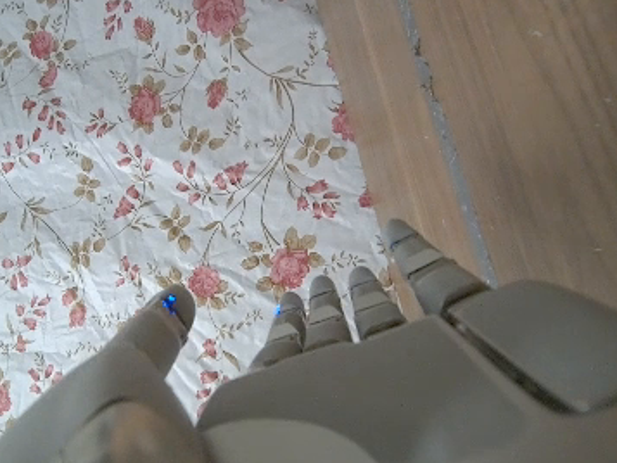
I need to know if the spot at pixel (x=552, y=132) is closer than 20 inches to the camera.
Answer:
Yes.
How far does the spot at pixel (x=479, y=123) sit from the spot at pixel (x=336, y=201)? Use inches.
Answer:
Roughly 13.0 inches in a straight line.
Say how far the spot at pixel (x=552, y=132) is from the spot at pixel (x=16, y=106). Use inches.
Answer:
29.7 inches
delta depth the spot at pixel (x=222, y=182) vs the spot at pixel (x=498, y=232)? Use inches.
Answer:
13.0 inches farther.
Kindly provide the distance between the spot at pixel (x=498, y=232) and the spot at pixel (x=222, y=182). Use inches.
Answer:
Roughly 16.3 inches.
